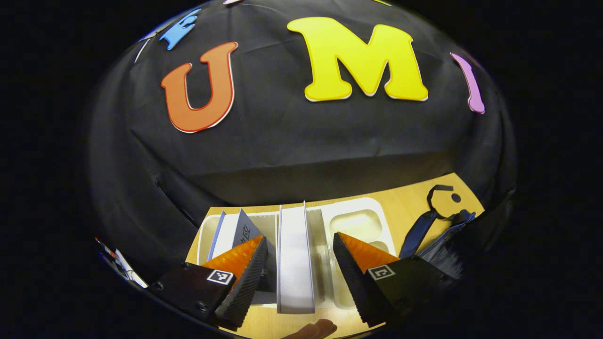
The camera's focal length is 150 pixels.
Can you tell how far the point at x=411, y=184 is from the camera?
45.6 cm
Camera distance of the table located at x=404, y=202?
39.7 cm
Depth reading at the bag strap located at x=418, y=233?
28.0 cm
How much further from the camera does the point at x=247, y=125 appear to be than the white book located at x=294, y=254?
22.0 cm
